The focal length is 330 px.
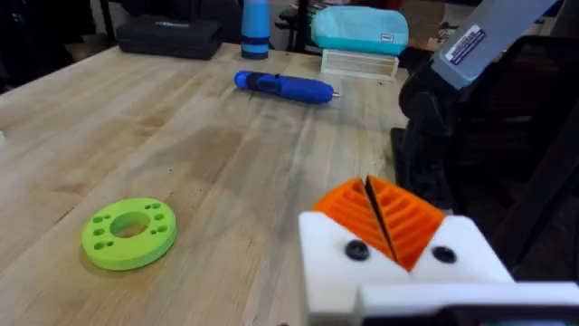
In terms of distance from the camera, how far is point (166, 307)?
29.0 centimetres

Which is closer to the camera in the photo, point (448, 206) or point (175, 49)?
point (448, 206)

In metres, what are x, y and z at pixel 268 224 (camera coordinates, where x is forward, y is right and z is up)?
(0.384, -0.022, -0.067)

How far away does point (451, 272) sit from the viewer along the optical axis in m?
0.106

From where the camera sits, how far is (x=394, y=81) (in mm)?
824

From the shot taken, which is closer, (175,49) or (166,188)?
(166,188)

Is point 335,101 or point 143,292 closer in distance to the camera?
point 143,292

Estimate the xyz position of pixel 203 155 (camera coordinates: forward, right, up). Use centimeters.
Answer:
(48.7, -12.4, 1.6)

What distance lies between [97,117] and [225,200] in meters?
0.306

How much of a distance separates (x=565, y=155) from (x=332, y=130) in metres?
0.389

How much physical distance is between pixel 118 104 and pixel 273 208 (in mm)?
384

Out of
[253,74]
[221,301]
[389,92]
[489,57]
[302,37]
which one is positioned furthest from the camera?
[302,37]

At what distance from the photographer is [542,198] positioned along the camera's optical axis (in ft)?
0.743

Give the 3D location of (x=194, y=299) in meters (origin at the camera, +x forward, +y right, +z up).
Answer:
(0.299, -0.083, -0.121)

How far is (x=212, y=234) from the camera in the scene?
1.192 ft

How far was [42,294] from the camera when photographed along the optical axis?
29.0 centimetres

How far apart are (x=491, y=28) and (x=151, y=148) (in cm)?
46.2

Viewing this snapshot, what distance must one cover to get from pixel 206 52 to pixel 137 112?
1.014 ft

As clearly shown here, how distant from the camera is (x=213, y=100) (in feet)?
2.118

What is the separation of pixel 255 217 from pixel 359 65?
0.571 meters

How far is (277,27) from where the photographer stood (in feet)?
6.408

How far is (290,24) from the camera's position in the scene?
1839mm

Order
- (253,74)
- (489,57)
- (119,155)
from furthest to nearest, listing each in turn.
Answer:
(253,74), (119,155), (489,57)
